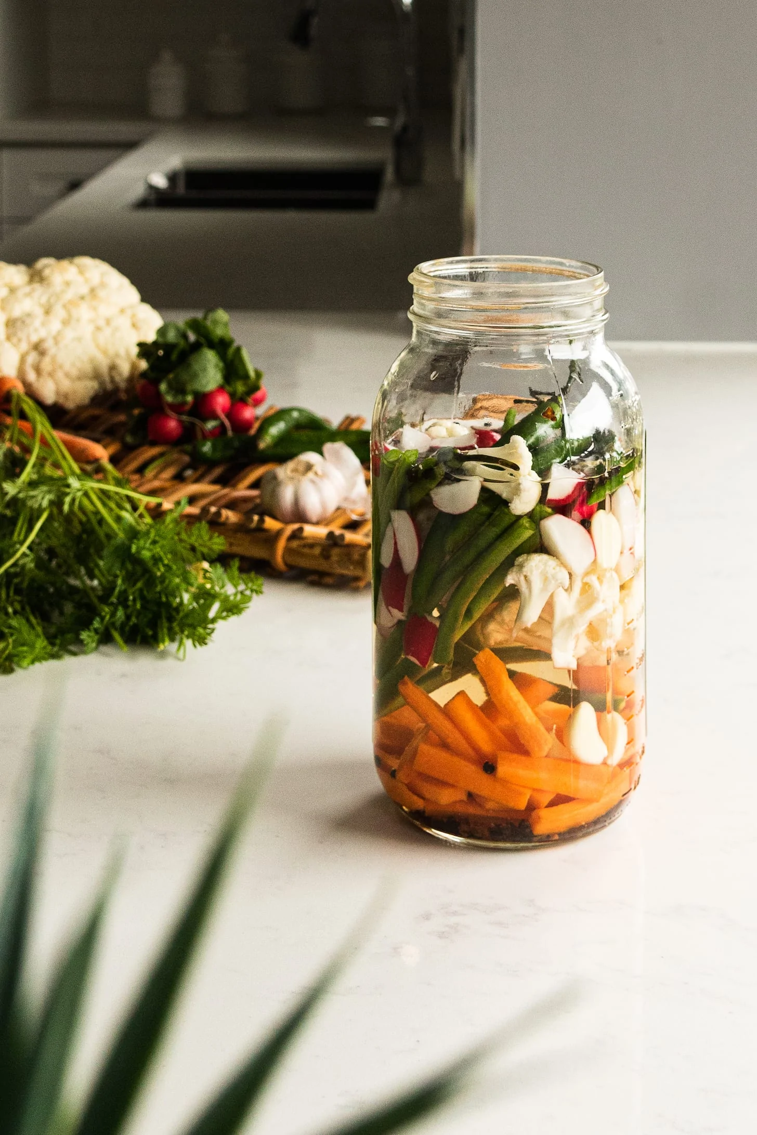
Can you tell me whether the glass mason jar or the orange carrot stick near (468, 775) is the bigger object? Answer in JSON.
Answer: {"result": "glass mason jar"}
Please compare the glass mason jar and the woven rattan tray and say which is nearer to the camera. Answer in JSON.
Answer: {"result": "glass mason jar"}
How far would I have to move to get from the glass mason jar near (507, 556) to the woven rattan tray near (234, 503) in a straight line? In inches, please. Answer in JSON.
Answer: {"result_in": 17.0}
